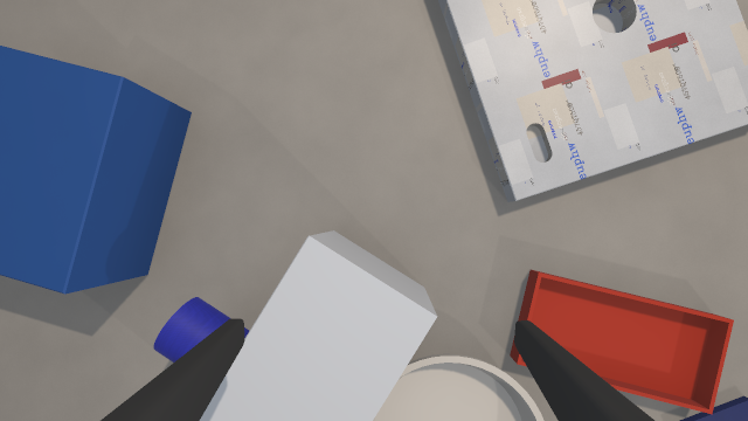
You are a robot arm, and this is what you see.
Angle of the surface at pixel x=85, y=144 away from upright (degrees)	90
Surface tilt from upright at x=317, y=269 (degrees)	90
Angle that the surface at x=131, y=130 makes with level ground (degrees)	90
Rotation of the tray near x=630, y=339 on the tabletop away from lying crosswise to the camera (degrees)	14
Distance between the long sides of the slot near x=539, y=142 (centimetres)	1.0
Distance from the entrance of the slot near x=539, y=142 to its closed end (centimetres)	0.6
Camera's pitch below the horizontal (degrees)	87
